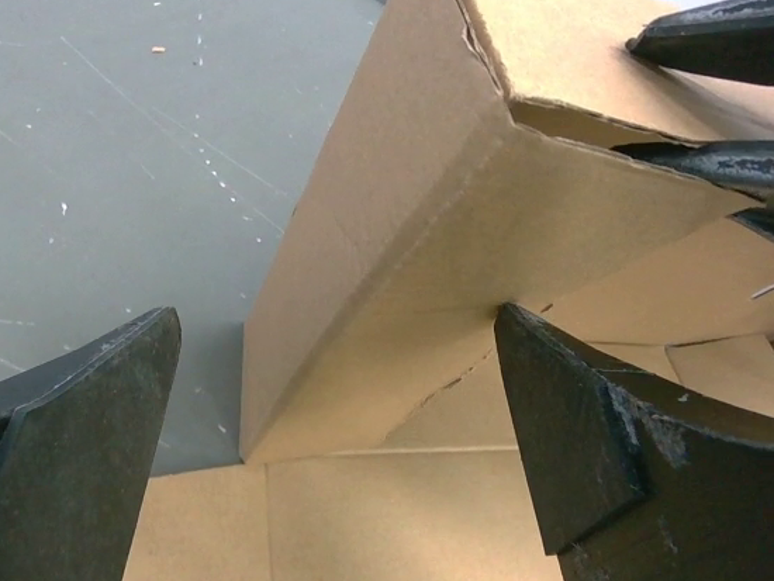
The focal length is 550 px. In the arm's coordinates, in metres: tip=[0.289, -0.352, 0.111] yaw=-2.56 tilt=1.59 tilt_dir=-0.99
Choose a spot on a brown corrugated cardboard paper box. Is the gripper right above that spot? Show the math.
Brown corrugated cardboard paper box: pixel (469, 189)
Going straight down, the gripper lands at: (334, 320)
Offset right in the picture ≈ 0.002 m
Offset up in the picture ≈ -0.015 m (measured in the arm's xy plane; from this camera angle, the point appears above the landing spot)
Picture right, in the arm's axes = (cos(yaw), sin(yaw)) = (cos(-2.56), sin(-2.56)) = (-0.836, -0.549)
Picture up, in the arm's axes = (-sin(yaw), cos(yaw)) = (0.549, -0.836)
Move = offset right × picture right + offset up × picture up = 0.002 × (-0.836, -0.549) + (-0.015) × (0.549, -0.836) = (-0.010, 0.011) m
New position = tip + move = (0.289, -0.352) + (-0.010, 0.011) = (0.279, -0.341) m
Distance to move = √((-0.010)² + 0.011²) = 0.015 m
Lined up (within 0.02 m)? 0.015 < 0.02, so yes
